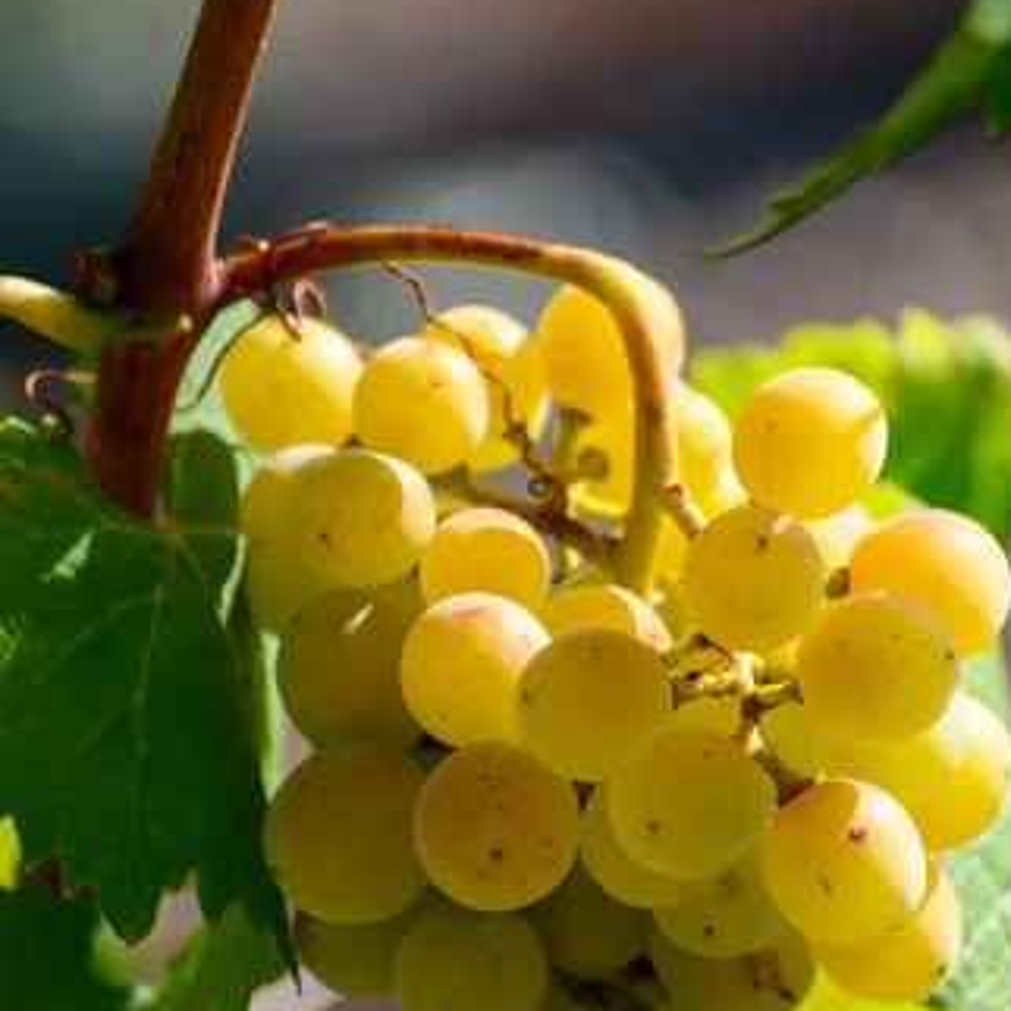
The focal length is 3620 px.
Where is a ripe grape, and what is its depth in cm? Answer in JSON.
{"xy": [846, 861], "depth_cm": 35.8}
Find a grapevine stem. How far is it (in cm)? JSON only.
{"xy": [541, 268], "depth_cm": 38.0}
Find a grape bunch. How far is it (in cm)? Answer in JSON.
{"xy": [601, 729], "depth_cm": 35.9}
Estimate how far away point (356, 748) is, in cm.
38.1
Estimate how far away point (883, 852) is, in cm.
35.9
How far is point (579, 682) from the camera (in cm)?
35.8
